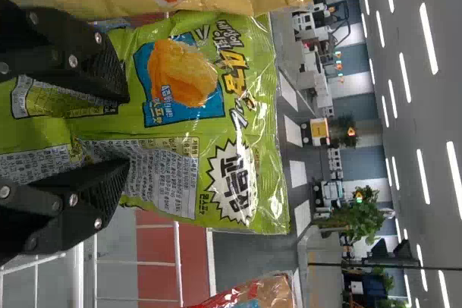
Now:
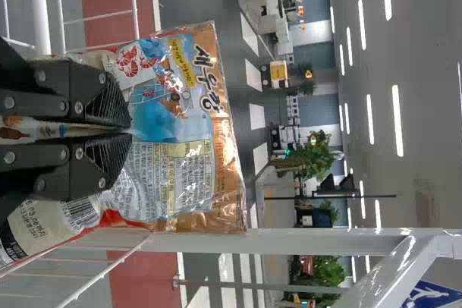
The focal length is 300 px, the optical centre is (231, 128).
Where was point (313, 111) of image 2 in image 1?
[357, 164]
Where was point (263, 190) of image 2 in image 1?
[306, 254]
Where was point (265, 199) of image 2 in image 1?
[308, 265]
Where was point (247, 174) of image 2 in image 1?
[289, 235]
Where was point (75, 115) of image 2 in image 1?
on the gripper
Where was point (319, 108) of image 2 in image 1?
[363, 161]
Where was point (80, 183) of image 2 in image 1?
on the gripper
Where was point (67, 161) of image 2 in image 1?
on the gripper
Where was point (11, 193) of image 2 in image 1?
on the gripper
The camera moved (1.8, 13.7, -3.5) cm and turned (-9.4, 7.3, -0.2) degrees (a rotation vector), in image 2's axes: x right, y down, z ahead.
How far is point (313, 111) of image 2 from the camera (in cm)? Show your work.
Match in image 1: (357, 164)
Lens distortion: small
With the camera's turn undone = (357, 164) rotated by (9.4, -7.3, 0.2) degrees = (313, 114)
Disparity in y = 114 − 111 = 3 px, too small to triangulate
Depth by eye ≈ 781.1 cm
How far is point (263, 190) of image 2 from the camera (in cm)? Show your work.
Match in image 1: (306, 254)
Lens distortion: small
With the camera's turn undone = (306, 254) rotated by (9.4, -7.3, 0.2) degrees = (263, 197)
Disparity in y = 197 − 190 = 7 px, too small to triangulate
Depth by eye ≈ 565.3 cm
